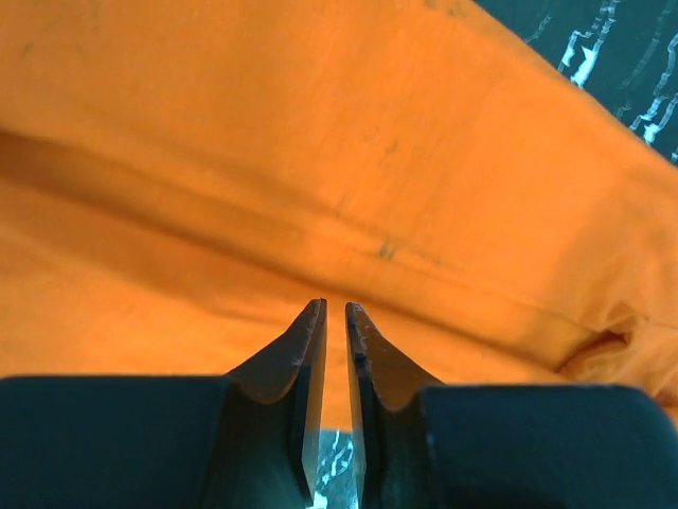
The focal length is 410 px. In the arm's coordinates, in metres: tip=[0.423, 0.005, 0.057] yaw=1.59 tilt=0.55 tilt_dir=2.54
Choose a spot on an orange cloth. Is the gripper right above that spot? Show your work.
Orange cloth: pixel (217, 164)
Spot straight below the gripper: (305, 266)
Gap right in the image ≈ -0.033 m
Gap up in the image ≈ 0.047 m
Image right, in the arm's axes = (cos(yaw), sin(yaw)) = (cos(1.59), sin(1.59)) = (-0.019, 1.000)
Image up, in the arm's axes = (-sin(yaw), cos(yaw)) = (-1.000, -0.019)
Move = gap right * image right + gap up * image up = -0.033 * (-0.019, 1.000) + 0.047 * (-1.000, -0.019) = (-0.046, -0.034) m
Target = tip + move = (0.423, 0.005) + (-0.046, -0.034) = (0.377, -0.029) m
Length of the move = sqrt((-0.046)^2 + (-0.034)^2) = 0.057 m
Lined up (within 0.02 m)? 0.057 >= 0.02, so no
